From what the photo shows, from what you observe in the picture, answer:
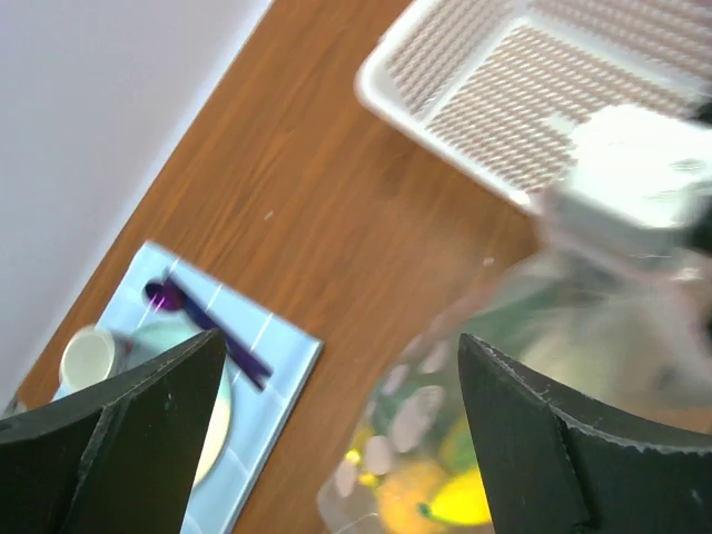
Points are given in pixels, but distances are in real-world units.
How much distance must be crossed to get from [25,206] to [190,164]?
202 millimetres

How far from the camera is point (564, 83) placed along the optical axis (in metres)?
0.472

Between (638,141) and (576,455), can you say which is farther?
(638,141)

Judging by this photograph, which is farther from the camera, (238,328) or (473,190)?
(238,328)

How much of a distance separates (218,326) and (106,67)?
1.121 ft

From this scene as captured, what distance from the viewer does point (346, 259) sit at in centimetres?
49.8

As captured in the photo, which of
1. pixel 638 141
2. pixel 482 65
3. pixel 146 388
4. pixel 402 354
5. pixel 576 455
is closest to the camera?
pixel 576 455

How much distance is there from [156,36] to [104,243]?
0.945 ft

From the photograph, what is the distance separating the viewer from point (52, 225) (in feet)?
1.797

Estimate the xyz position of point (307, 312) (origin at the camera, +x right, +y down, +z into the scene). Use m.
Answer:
(-0.063, 0.047, 0.494)

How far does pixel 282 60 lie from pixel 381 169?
0.246 metres

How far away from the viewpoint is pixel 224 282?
21.22 inches

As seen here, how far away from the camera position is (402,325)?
1.500 feet

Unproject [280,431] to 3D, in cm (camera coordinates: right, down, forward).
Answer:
(-8.8, 17.2, 46.3)

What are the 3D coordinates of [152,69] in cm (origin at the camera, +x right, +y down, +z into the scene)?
(-27.7, -26.5, 56.6)

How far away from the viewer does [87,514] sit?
0.075 metres

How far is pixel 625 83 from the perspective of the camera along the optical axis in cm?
45.2

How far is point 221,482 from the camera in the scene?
1.511ft

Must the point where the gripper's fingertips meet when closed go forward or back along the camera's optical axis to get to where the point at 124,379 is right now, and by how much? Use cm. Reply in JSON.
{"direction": "back", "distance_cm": 5.1}

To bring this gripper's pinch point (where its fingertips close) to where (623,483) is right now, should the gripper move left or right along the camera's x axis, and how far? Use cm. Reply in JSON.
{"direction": "right", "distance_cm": 4.1}

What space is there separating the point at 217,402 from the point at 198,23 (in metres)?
0.502

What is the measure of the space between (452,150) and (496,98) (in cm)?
16.1

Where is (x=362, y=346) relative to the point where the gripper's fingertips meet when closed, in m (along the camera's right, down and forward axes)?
(0.007, 0.057, 0.315)

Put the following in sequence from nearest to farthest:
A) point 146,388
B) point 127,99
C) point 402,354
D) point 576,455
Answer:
point 576,455
point 146,388
point 402,354
point 127,99

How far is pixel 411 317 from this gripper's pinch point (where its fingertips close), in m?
0.315

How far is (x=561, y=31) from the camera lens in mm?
488

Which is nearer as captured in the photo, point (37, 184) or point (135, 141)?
point (37, 184)
